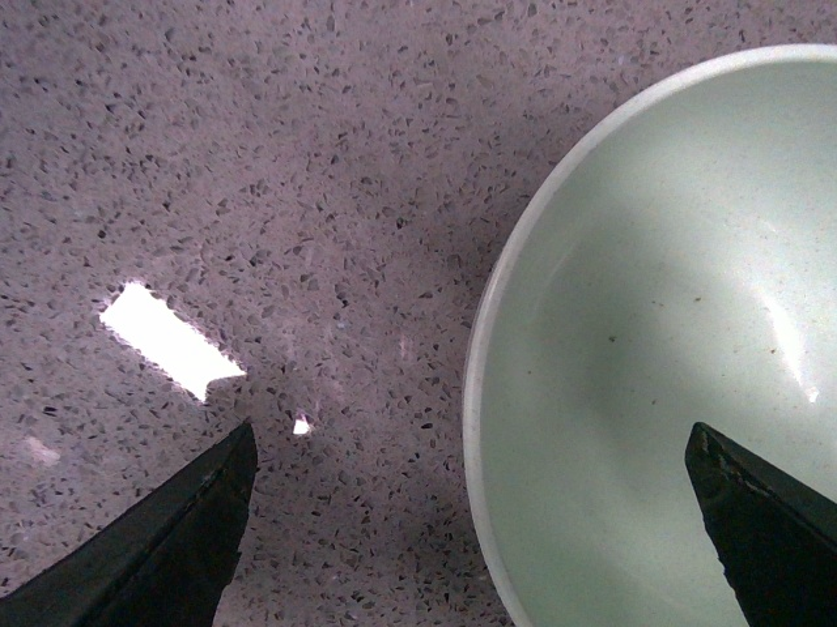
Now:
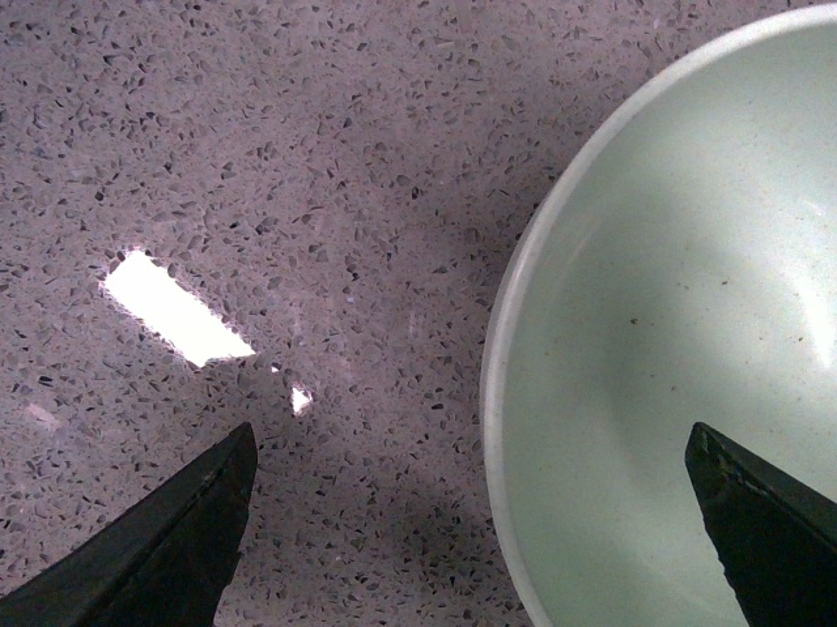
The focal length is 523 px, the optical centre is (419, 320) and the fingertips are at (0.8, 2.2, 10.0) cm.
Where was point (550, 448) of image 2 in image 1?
[536, 463]
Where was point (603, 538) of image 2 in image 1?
[589, 552]
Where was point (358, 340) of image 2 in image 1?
[349, 364]
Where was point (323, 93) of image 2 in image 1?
[311, 133]
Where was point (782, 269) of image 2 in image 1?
[751, 285]
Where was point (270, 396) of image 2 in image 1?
[265, 420]
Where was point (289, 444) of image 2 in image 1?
[285, 466]
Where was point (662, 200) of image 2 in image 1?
[632, 223]
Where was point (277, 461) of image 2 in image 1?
[274, 483]
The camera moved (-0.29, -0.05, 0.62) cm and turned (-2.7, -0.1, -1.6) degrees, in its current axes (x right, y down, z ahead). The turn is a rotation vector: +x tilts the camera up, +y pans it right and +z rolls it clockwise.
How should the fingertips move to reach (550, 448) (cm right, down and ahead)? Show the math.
Same point in image 1: (536, 463)
Lens distortion: small
With the camera's turn undone = (536, 463) rotated by (2.7, 0.1, 1.6) degrees = (532, 440)
Shift in x = 532 - 550 = -18 px
Pixels from centre = 532 - 419 = 113 px
Depth = (focal length * move right - pixels from centre * move ahead) / shift = (523 * (-0.29) - 113 * 0.62) / (-18) = (-151.67 - 70.06) / (-18) = -221.73 / (-18) = 12.3 cm
Right of the camera = (x - centre x) * depth / focal length = (550 - 419) * 12.3 / 523 = 3.1 cm
Down from the camera = (y - centre y) * depth / focal length = (448 - 320) * 12.3 / 523 = 3.0 cm
From the fingertips = (right, down, depth) - fingertips = (3.1, 3.0, 12.3) - (0.8, 2.2, 10.0) = (2.3, 0.8, 2.3) cm
Between the fingers? no
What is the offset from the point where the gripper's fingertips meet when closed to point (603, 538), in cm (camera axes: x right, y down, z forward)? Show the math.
Same point in image 1: (589, 552)
Lens distortion: small
With the camera's turn undone = (589, 552) rotated by (2.7, 0.1, 1.6) degrees = (581, 528)
Shift in x = 581 - 603 = -22 px
Pixels from centre = 581 - 419 = 162 px
Depth = (focal length * move right - pixels from centre * move ahead) / shift = (523 * (-0.29) - 162 * 0.62) / (-22) = (-151.67 - 100.44) / (-22) = -252.11 / (-22) = 11.5 cm
Right of the camera = (x - centre x) * depth / focal length = (603 - 419) * 11.5 / 523 = 4.0 cm
Down from the camera = (y - centre y) * depth / focal length = (538 - 320) * 11.5 / 523 = 4.8 cm
From the fingertips = (right, down, depth) - fingertips = (4.0, 4.8, 11.5) - (0.8, 2.2, 10.0) = (3.2, 2.6, 1.5) cm
Between the fingers? no
